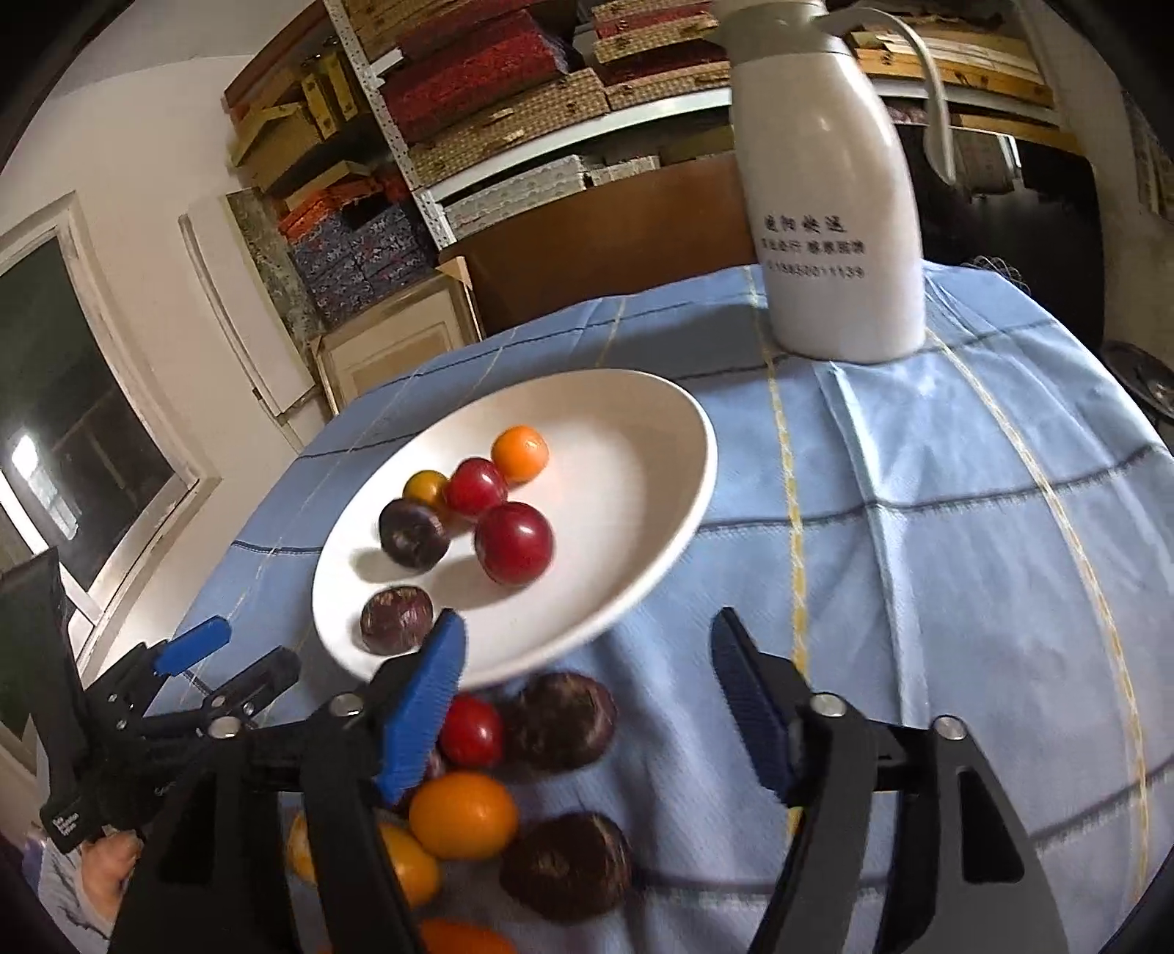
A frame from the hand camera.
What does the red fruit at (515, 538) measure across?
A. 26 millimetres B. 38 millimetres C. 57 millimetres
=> B
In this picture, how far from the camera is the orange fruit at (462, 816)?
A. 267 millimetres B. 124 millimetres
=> B
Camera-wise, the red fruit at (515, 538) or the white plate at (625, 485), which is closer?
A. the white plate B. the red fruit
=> B
